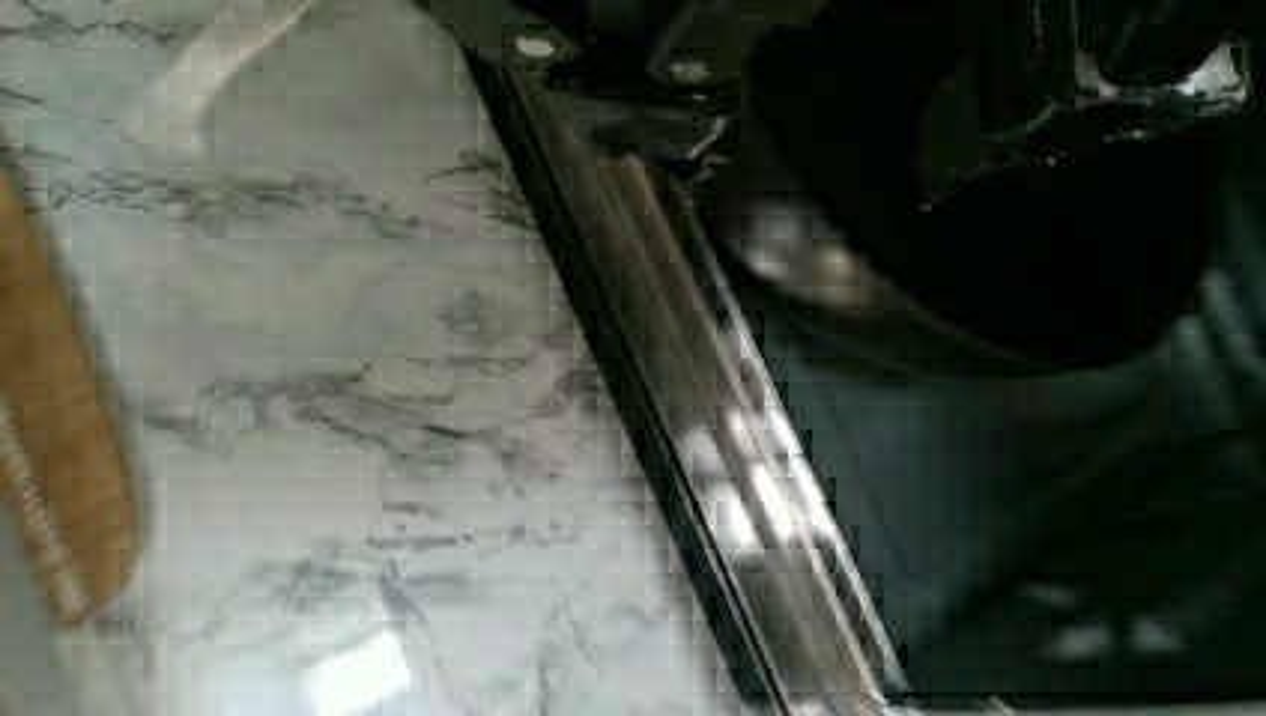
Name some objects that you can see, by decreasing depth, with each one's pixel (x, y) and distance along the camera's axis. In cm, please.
black glass stovetop: [1097, 535], 28.3 cm
wooden cutting board: [64, 484], 19.1 cm

